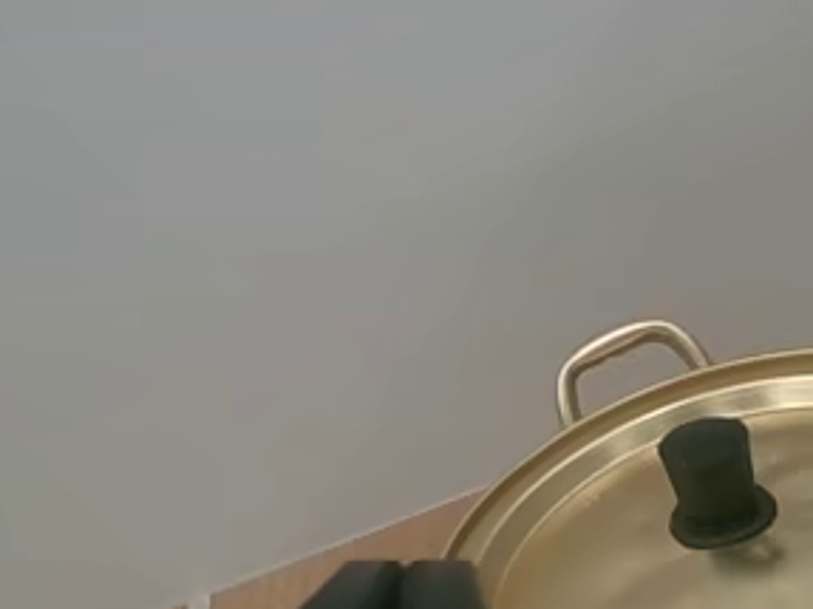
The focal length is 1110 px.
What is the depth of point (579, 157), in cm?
44.7
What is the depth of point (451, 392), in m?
0.48
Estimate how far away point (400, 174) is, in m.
0.44
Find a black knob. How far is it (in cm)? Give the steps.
Pixel: (718, 482)
Edges: (707, 416), (727, 548)
Size in pixels = √((727 − 707)² + (548 − 416)²) = 134 px
Physical size ≈ 3.3 cm
Depth = focal length × physical size ÷ size in pixels = 1110 × 3.3 ÷ 134 = 27.3 cm
